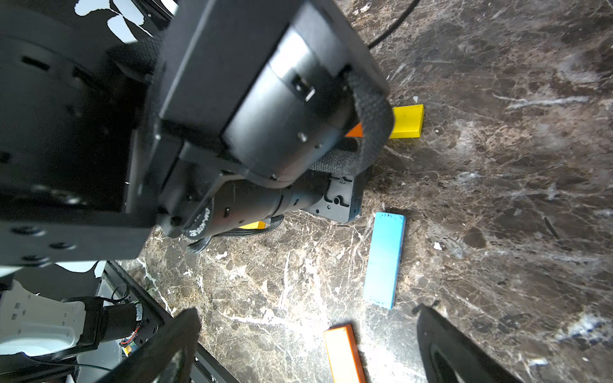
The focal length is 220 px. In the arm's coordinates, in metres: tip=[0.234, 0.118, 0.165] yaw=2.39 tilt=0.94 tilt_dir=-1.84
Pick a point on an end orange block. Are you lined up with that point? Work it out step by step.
End orange block: at (345, 364)
Where the gripper would land, going straight down: (383, 296)
Gap right in the image ~ -0.044 m
Gap up in the image ~ -0.061 m
Image right, in the arm's axes = (cos(yaw), sin(yaw)) = (cos(2.39), sin(2.39)) = (-0.731, 0.683)
Image up, in the arm's axes = (-sin(yaw), cos(yaw)) = (-0.683, -0.731)
Move = gap right * image right + gap up * image up = -0.044 * (-0.731, 0.683) + (-0.061) * (-0.683, -0.731) = (0.074, 0.015) m
New position = tip + move = (0.234, 0.118) + (0.074, 0.015) = (0.308, 0.133) m
Distance to move = sqrt(0.074**2 + 0.015**2) = 0.076 m
Lined up (within 0.02 m)? 0.076 >= 0.02, so no
